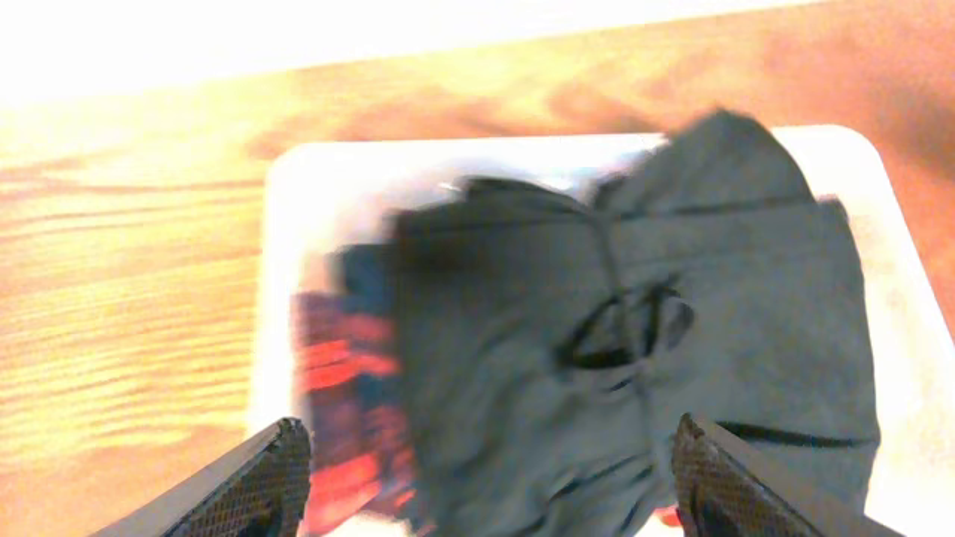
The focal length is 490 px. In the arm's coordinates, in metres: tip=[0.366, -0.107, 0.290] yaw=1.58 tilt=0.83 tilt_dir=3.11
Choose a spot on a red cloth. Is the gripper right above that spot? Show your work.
Red cloth: pixel (336, 372)
Spot straight below the gripper: (463, 453)
Offset right in the picture: about -0.075 m
Offset up in the picture: about 0.044 m
Picture right, in the arm's axes = (cos(yaw), sin(yaw)) = (cos(1.58), sin(1.58)) = (-0.009, 1.000)
Picture up, in the arm's axes = (-sin(yaw), cos(yaw)) = (-1.000, -0.009)
Move = offset right * picture right + offset up * picture up = -0.075 * (-0.009, 1.000) + 0.044 * (-1.000, -0.009) = (-0.043, -0.075) m
New position = tip + move = (0.366, -0.107) + (-0.043, -0.075) = (0.323, -0.182) m
Distance to move = sqrt((-0.043)^2 + (-0.075)^2) = 0.086 m
Lined up (within 0.02 m)? 0.086 >= 0.02, so no
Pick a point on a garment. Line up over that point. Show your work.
Garment: pixel (673, 343)
Spot straight below the gripper: (463, 453)
Offset right in the picture: about 0.109 m
Offset up in the picture: about 0.055 m
Picture right, in the arm's axes = (cos(yaw), sin(yaw)) = (cos(1.58), sin(1.58)) = (-0.009, 1.000)
Picture up, in the arm's axes = (-sin(yaw), cos(yaw)) = (-1.000, -0.009)
Move = offset right * picture right + offset up * picture up = 0.109 * (-0.009, 1.000) + 0.055 * (-1.000, -0.009) = (-0.056, 0.109) m
New position = tip + move = (0.366, -0.107) + (-0.056, 0.109) = (0.310, 0.002) m
Distance to move = sqrt((-0.056)^2 + 0.109^2) = 0.123 m
Lined up to begin with (within 0.02 m)? 0.123 >= 0.02, so no
